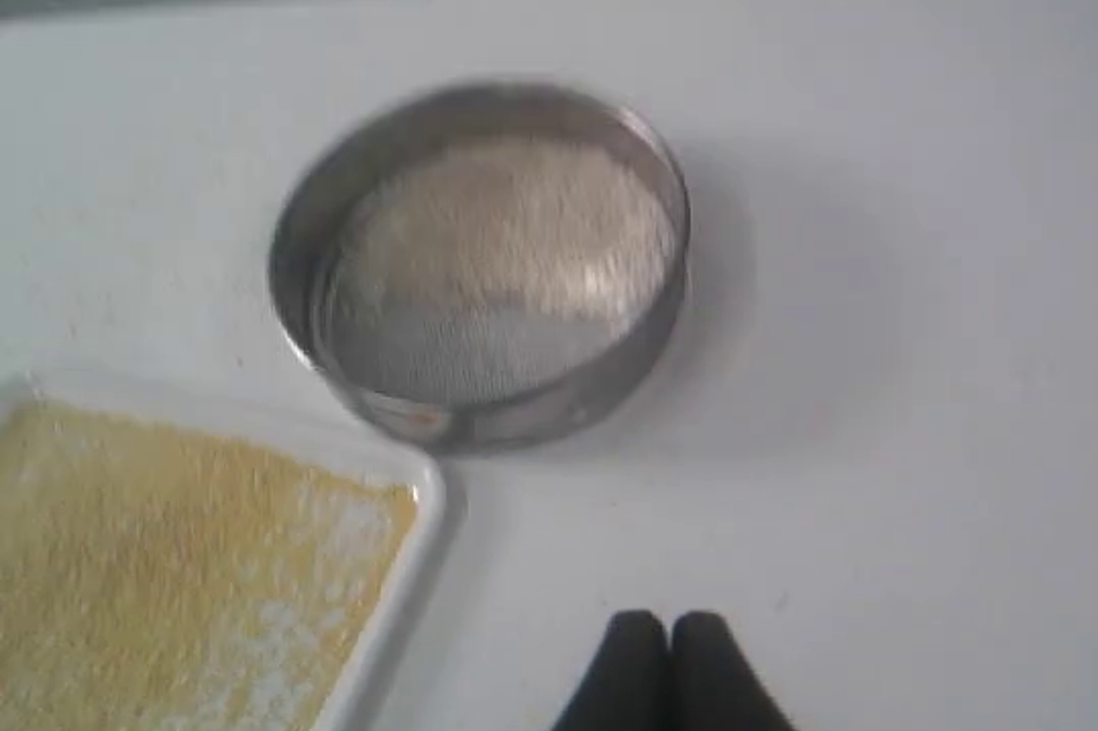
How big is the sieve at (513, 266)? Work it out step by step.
Physical size ~ 21.0 cm
Edge pixels: (269, 266), (683, 266)
Size in pixels = 683 - 269 = 414 px
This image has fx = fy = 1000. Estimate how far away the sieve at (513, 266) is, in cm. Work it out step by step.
Depth = focal length * physical size / size in pixels = 1000 * 21.0 / 414 = 50.7 cm
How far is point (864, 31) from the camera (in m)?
0.629
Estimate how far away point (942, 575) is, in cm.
43.3
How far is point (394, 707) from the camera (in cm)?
42.3
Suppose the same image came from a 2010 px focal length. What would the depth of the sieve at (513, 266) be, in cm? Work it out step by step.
Depth = focal length * physical size / size in pixels = 2010 * 21.0 / 414 = 102.0 cm
